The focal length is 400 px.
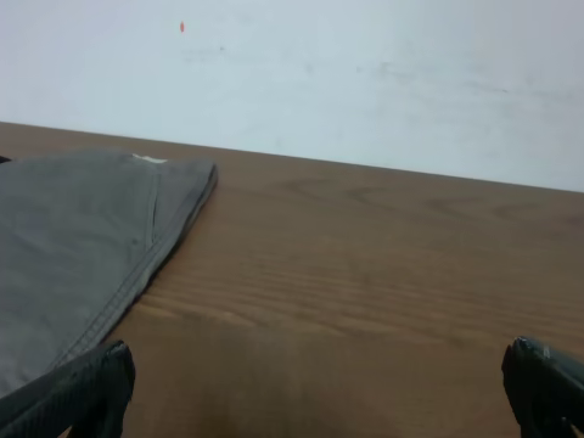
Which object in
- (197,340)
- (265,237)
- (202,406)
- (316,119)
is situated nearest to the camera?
(202,406)

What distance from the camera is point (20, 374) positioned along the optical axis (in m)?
0.253

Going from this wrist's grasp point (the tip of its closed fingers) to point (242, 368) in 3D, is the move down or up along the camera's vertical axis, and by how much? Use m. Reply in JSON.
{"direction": "down", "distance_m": 0.073}

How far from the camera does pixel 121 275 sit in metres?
0.333

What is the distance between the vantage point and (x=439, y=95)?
21.72 inches

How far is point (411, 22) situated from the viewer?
509 mm

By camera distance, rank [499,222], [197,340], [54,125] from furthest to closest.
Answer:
[54,125] > [499,222] > [197,340]

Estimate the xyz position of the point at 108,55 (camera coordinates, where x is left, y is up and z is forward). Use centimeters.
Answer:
(25.7, 23.0, 57.3)

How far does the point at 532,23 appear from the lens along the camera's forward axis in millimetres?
493

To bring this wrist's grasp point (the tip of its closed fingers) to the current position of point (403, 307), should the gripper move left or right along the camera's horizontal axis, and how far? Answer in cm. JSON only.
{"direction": "right", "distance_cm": 9.5}

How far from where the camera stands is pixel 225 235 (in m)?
0.426

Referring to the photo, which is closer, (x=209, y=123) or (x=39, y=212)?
(x=39, y=212)

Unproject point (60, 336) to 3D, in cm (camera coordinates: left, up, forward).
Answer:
(15.7, -8.0, 27.8)

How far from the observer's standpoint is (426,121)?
572 mm

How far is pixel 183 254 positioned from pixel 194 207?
0.225ft

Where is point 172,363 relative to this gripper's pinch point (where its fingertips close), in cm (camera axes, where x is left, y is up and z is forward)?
(9.1, -6.8, 19.1)

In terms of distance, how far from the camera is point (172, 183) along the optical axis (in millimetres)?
453

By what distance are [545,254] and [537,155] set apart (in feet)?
0.701

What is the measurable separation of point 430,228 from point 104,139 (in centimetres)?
49.0

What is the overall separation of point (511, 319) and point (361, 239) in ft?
0.554

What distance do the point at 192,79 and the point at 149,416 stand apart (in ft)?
1.518

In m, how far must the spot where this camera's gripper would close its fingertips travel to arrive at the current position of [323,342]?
0.226

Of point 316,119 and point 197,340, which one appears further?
point 316,119

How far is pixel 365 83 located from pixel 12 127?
529 mm

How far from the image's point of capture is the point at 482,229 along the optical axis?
47.9cm

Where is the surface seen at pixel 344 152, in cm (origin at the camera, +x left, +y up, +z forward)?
(-8.3, 10.3, 61.1)

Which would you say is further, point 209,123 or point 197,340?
point 209,123
